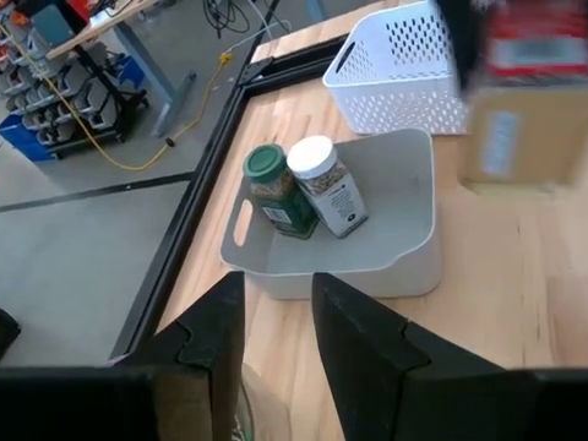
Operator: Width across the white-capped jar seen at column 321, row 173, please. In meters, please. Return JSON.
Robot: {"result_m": 0.044}
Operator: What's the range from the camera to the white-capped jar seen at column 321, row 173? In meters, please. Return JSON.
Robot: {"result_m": 0.358}
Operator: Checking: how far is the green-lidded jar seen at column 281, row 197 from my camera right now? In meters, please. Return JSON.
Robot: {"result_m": 0.395}
